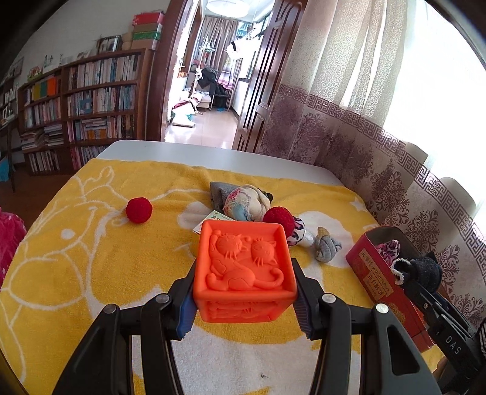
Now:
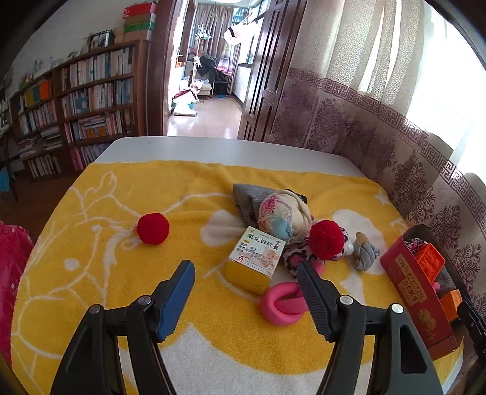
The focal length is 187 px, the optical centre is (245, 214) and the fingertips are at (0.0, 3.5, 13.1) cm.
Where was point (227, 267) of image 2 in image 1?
[195, 245]
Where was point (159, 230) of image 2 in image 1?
[144, 211]
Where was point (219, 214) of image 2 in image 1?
[194, 204]
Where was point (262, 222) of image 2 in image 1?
[226, 208]
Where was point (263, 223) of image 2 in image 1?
[226, 209]
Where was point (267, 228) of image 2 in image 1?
[229, 212]
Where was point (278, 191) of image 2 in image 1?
[244, 185]
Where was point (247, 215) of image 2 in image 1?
[217, 206]
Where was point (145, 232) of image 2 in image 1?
[131, 212]
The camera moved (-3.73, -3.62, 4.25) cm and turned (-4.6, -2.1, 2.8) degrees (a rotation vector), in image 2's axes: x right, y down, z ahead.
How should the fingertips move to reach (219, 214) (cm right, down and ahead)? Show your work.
Same point in image 1: (194, 204)
Lens distortion: small
Without the rotation = (194, 204) rotated by (4.6, 2.1, -2.8) degrees = (200, 191)
Parallax in y = 191 - 214 = -23 px
Pixels from centre = 191 - 214 = -23 px
Depth = (focal length × move down - pixels from centre × move ahead) / parallax = (187 × (-3.62) - (-23) × 4.25) / (-23) = (-676.94 - (-97.75)) / (-23) = -579.19 / (-23) = 25.2 cm
Right of the camera = (x - centre x) × depth / focal length = (219 - 245) × 25.2 / 187 = -3.5 cm
Down from the camera = (y - centre y) × depth / focal length = (214 - 214) × 25.2 / 187 = 0.0 cm
From the fingertips = (right, down, depth) - fingertips = (-3.5, 0.0, 25.2) - (0.0, 3.5, 13.1) = (-3.5, -3.5, 12.1) cm
Would the fingertips close on that exact spot? no
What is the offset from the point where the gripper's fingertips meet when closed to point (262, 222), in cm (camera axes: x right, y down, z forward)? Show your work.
Same point in image 1: (226, 208)
Lens distortion: small
Without the rotation = (226, 208) rotated by (4.6, 2.1, -2.8) degrees = (232, 194)
Parallax in x = 232 - 262 = -30 px
Pixels from centre = 232 - 245 = -13 px
Depth = (focal length × move right - pixels from centre × move ahead) / parallax = (187 × (-3.73) - (-13) × 4.25) / (-30) = (-697.51 - (-55.25)) / (-30) = -642.26 / (-30) = 21.4 cm
Right of the camera = (x - centre x) × depth / focal length = (262 - 245) × 21.4 / 187 = 1.9 cm
Down from the camera = (y - centre y) × depth / focal length = (222 - 214) × 21.4 / 187 = 0.9 cm
From the fingertips = (right, down, depth) - fingertips = (1.9, 0.9, 21.4) - (0.0, 3.5, 13.1) = (1.9, -2.6, 8.3) cm
Would the fingertips close on that exact spot? no
